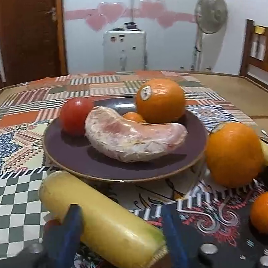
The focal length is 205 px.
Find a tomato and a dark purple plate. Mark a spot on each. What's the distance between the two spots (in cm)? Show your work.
Tomato: at (75, 115), depth ≈ 22.7 cm
Dark purple plate: at (90, 163), depth ≈ 20.4 cm
Gap across the image ≈ 5.8 cm
Depth gap = 22.7 − 20.4 = 2.3 cm
Total distance = √(gap across the image² + depth gap²) = √(5.8² + 2.3²) = 6.2 cm
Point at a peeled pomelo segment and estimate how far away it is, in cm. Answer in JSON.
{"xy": [133, 139], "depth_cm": 19.6}
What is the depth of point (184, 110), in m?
0.253
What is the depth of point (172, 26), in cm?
182.2
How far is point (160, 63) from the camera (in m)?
2.057
